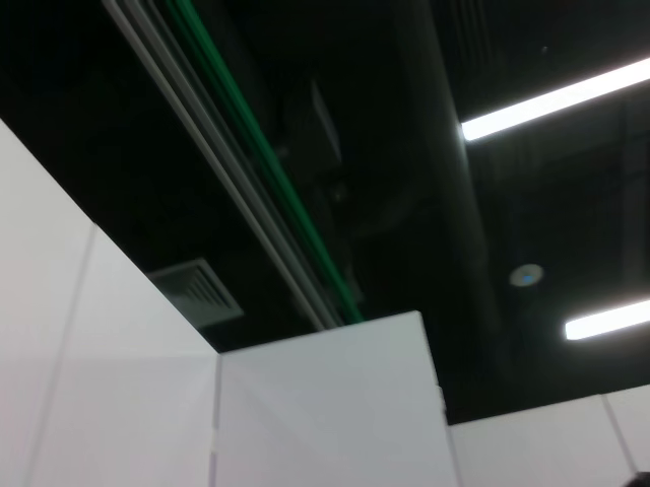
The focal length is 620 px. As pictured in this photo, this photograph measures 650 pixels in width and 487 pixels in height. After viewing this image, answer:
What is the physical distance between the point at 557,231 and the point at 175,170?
210.7 cm

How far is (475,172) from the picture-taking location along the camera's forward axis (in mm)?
3214

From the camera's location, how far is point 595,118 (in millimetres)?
2992

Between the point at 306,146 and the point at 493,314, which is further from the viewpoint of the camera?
the point at 493,314

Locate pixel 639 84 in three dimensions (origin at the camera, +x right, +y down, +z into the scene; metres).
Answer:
(1.483, -0.750, 2.887)

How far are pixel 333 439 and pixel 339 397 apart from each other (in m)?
0.076

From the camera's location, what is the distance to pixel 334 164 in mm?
3077

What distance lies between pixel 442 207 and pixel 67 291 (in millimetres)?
2746

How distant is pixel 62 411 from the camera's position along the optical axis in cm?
71.1

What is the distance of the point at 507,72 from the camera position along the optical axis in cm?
283.7

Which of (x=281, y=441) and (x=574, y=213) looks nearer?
(x=281, y=441)

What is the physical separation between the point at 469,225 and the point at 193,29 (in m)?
1.768

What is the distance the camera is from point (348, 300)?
11.862ft

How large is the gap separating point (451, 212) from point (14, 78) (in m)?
2.162

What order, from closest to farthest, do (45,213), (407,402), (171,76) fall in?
1. (45,213)
2. (407,402)
3. (171,76)

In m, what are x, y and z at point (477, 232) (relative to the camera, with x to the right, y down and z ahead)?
(0.886, -0.076, 3.443)

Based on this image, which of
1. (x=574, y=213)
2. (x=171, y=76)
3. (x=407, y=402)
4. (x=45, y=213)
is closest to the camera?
(x=45, y=213)

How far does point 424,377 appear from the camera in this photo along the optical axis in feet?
3.465

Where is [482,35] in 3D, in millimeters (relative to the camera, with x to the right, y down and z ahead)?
(716, -922, 2714)

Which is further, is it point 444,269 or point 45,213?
point 444,269

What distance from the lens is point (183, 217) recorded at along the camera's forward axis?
3.095 meters

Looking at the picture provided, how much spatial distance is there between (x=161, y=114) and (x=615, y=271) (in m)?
2.737

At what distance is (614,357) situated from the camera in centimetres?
408.0
